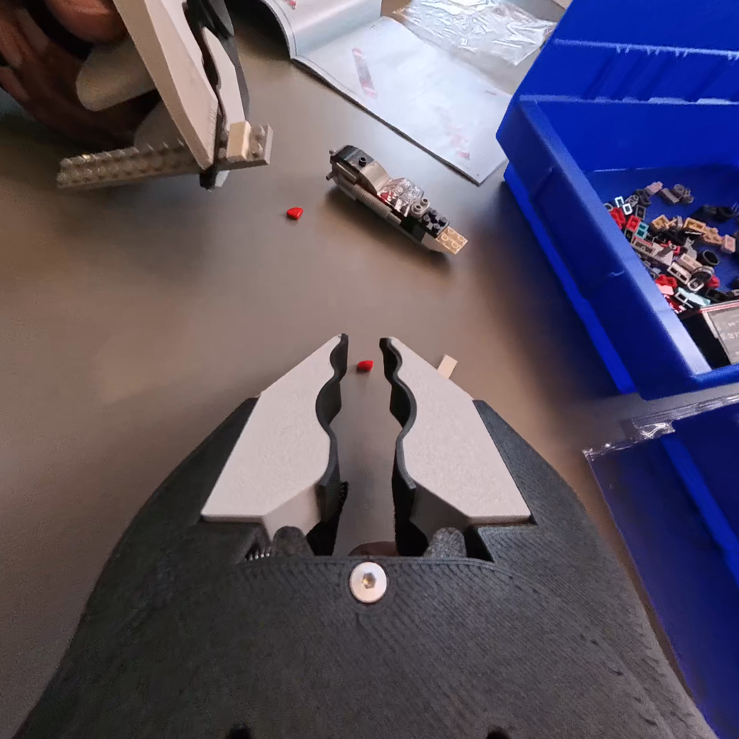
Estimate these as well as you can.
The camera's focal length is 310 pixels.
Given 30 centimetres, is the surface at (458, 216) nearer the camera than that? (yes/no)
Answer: Yes
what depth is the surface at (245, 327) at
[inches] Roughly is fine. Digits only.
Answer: 7
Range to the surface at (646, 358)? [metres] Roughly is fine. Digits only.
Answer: 0.15
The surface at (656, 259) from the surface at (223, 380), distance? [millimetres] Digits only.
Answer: 307
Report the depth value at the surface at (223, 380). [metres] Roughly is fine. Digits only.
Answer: 0.16
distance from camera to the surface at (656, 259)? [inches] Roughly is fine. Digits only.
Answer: 9
